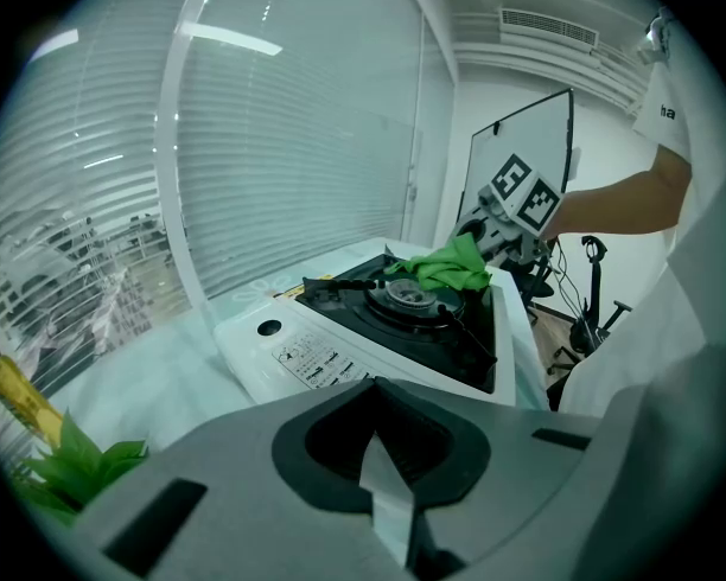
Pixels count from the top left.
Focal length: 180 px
So how far away from us is the point at (332,359) in this picture (inches)? Roughly is fine. Answer: The camera sees the point at (332,359) at a depth of 5 inches.
Which is at less depth: the point at (532,312) or the cloth at (450,266)? Answer: In the comparison between the point at (532,312) and the cloth at (450,266), the closer to the camera is the cloth at (450,266).
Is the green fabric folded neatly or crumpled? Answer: The green fabric is crumpled.
Tell me whether the point at (237,295) is closer to the camera than the point at (333,286). Answer yes or no. Answer: No
Looking at this photo, what's the depth of the stove at (386,331) (inches)? Roughly is fine. Answer: The stove at (386,331) is at a depth of 6 inches.
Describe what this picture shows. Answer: A person in a white short-sleeved top uses a hand-held gripper with a green cloth over a portable stove on a table, beside a glass partition with blinds.
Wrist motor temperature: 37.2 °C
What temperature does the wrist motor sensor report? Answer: The wrist motor sensor reports 37.2 °C.
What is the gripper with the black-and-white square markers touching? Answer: It is touching a green cloth.
